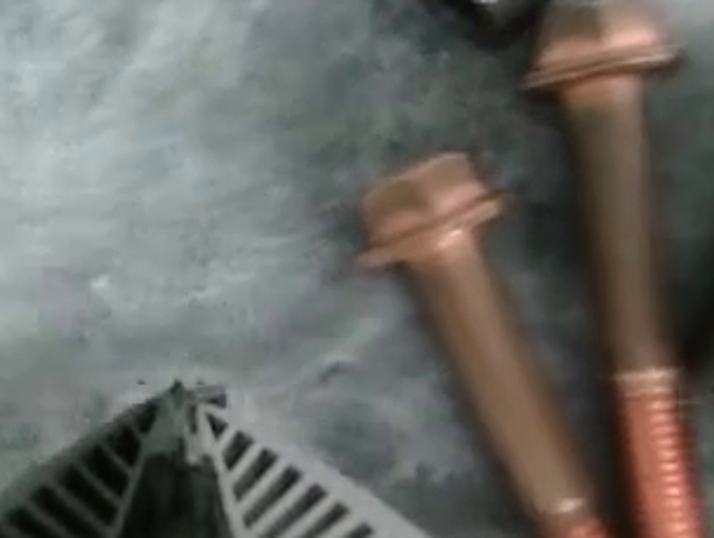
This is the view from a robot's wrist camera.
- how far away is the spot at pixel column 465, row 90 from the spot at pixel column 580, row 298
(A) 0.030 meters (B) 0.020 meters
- A
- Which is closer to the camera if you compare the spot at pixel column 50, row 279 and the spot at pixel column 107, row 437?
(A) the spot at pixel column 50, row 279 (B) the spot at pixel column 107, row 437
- B
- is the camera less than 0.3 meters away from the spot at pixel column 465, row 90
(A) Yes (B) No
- A
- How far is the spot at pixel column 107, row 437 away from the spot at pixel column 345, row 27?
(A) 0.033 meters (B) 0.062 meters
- B
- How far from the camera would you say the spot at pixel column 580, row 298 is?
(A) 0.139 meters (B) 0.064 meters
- A
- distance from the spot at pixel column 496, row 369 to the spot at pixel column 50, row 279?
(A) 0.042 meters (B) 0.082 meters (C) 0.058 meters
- C
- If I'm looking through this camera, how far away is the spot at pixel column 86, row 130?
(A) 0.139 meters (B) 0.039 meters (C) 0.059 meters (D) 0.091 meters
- A
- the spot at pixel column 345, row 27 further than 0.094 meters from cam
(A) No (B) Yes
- B
